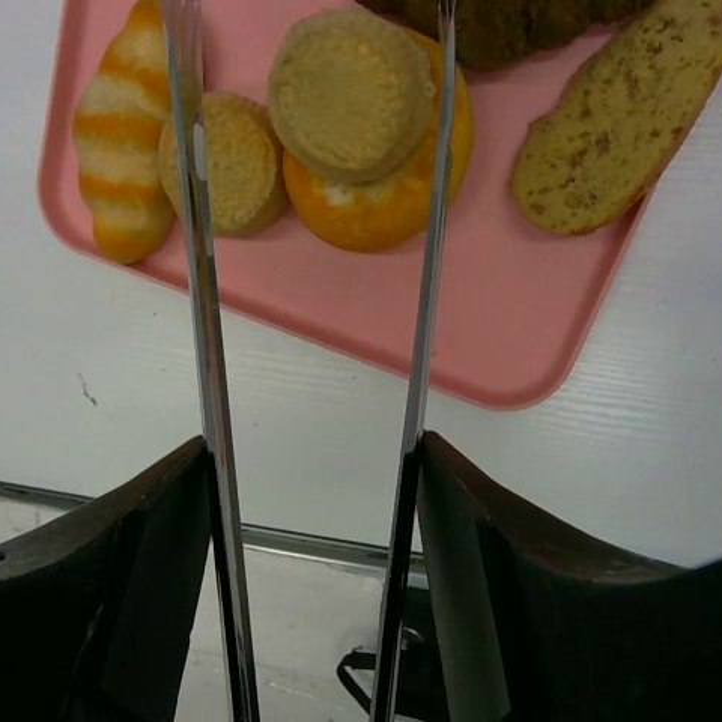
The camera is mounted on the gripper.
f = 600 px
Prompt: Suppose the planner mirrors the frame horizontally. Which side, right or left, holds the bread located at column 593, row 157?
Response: left

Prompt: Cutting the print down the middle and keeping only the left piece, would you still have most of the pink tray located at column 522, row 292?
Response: no

